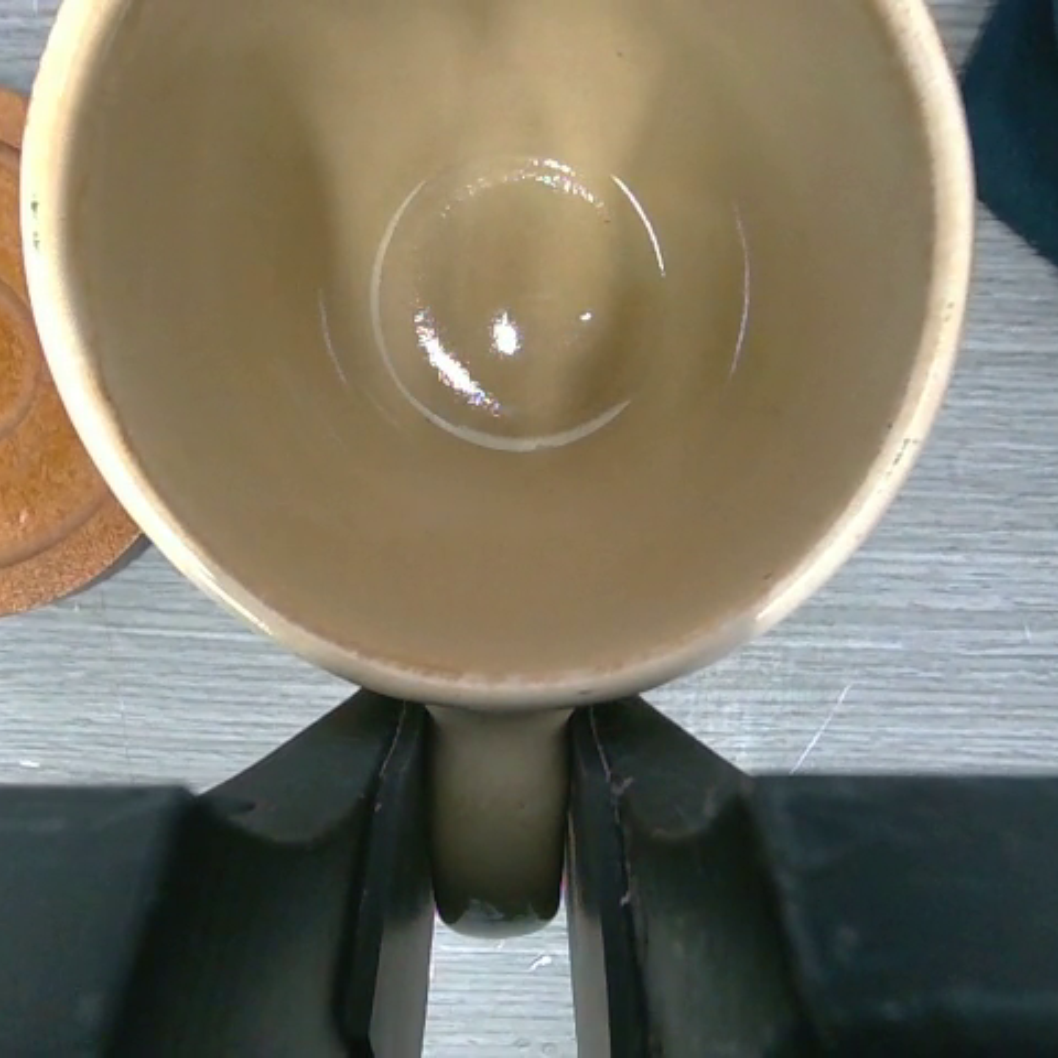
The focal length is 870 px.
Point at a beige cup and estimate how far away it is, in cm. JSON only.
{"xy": [503, 340], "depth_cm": 14.5}
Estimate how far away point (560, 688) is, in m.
0.088
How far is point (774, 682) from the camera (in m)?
0.192
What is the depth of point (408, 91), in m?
0.119
